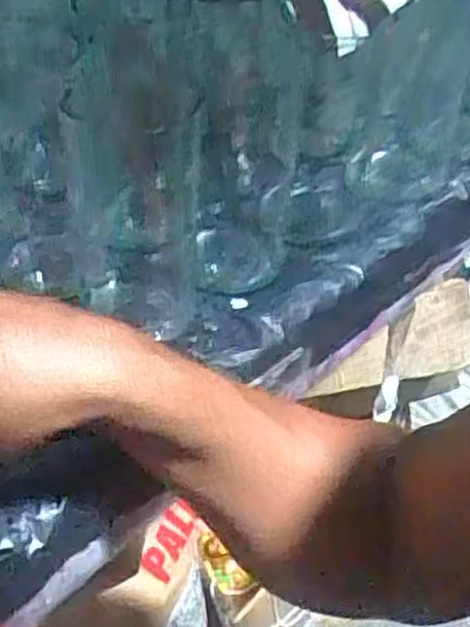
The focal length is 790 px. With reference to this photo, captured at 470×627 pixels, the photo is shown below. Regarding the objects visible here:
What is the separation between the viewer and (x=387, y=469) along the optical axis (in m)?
0.41

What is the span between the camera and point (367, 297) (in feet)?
1.78

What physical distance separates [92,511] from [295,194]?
29.3cm

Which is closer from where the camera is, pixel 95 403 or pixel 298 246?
pixel 95 403

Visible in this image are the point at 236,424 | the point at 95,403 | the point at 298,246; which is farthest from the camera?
the point at 298,246

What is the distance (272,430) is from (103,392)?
94 millimetres

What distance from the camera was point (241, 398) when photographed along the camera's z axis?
367mm

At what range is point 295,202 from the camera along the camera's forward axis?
59.3 cm

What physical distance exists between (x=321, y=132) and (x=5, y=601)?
1.224ft

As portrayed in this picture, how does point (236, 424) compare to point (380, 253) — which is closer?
point (236, 424)

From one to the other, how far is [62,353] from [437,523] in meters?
0.23

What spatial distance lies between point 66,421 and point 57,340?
3.2cm

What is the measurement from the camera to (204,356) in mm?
458

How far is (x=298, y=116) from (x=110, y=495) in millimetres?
292

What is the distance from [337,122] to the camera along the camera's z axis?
0.57 meters

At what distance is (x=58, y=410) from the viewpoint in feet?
1.01

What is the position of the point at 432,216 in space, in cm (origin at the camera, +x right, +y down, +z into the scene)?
(14.2, -6.7, 59.1)

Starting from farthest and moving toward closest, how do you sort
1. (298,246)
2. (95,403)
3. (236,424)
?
(298,246)
(236,424)
(95,403)

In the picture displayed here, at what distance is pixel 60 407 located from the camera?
30.7cm

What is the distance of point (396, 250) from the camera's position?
1.831 feet

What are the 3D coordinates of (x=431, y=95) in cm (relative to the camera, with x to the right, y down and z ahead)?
(14.2, -15.5, 60.8)

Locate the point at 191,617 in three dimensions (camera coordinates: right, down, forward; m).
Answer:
(-0.043, 0.302, 0.752)

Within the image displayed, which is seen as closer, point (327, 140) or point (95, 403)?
point (95, 403)
